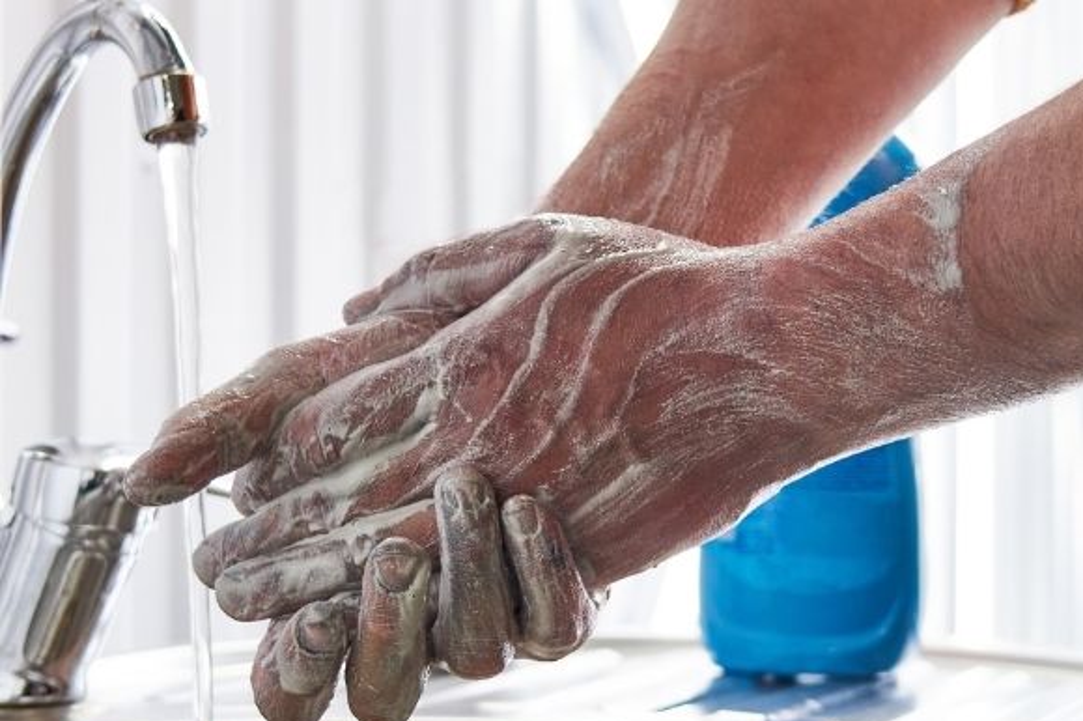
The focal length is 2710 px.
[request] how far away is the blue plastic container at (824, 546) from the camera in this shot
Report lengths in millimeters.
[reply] 1011 millimeters.
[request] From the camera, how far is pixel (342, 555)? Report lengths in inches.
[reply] Roughly 31.3 inches.
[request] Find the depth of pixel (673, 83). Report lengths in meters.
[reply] It's about 0.982 meters away.
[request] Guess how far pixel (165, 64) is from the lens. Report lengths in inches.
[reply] Its depth is about 33.6 inches.
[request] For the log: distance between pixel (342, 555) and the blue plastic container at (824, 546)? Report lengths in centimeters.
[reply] Straight line: 26.6 centimeters.
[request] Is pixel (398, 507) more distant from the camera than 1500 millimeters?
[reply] no
